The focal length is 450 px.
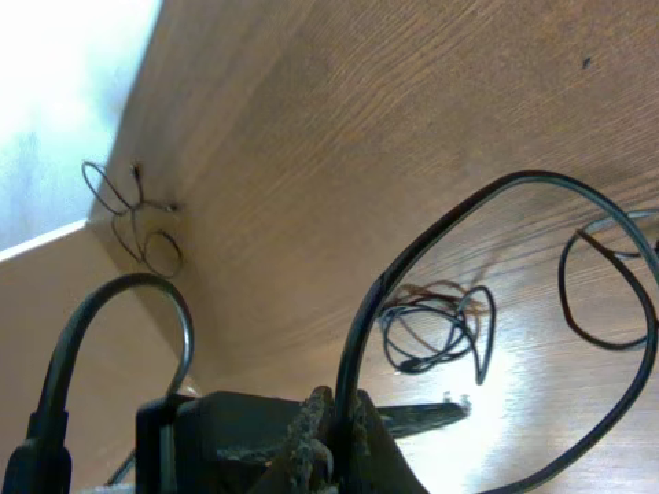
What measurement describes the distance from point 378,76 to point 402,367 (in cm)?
30.6

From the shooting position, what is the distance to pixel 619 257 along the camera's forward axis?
29.2 centimetres

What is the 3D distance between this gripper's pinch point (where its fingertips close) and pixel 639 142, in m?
0.262

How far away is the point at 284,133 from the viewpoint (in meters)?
0.451

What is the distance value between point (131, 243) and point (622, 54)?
32.42 inches

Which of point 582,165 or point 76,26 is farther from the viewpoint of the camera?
point 76,26

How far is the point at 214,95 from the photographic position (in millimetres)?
498

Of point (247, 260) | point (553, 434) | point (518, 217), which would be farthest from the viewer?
point (247, 260)

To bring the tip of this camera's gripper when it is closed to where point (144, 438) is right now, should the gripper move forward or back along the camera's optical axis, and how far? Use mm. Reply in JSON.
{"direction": "forward", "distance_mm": 51}

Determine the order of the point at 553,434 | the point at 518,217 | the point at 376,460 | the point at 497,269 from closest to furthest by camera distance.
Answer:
the point at 376,460 < the point at 518,217 < the point at 497,269 < the point at 553,434

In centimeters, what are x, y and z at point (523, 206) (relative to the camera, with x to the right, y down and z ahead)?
(14.2, -3.0, 32.1)

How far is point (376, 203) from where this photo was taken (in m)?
0.412

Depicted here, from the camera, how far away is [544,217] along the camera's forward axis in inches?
12.38

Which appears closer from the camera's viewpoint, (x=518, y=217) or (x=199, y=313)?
(x=518, y=217)

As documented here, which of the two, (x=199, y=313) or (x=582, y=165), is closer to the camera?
(x=582, y=165)

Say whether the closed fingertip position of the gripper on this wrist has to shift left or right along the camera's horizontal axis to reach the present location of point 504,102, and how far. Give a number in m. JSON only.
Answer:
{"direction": "right", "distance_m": 0.116}

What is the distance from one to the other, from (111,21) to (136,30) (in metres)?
0.037

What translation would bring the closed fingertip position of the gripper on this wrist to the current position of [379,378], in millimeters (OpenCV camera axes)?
(57, 122, 435)

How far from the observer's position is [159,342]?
0.964 m

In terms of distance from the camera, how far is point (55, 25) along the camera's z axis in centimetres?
44.0

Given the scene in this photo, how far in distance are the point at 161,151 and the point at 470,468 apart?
566 mm

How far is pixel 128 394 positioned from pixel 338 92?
0.785 metres

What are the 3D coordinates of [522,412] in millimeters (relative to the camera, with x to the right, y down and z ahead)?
(181, 155, 409)

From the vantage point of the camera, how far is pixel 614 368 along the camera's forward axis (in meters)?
0.330

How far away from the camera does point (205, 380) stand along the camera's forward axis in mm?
921

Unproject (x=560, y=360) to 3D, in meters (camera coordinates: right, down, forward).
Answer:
(0.190, 0.093, 0.357)

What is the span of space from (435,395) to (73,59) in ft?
1.778
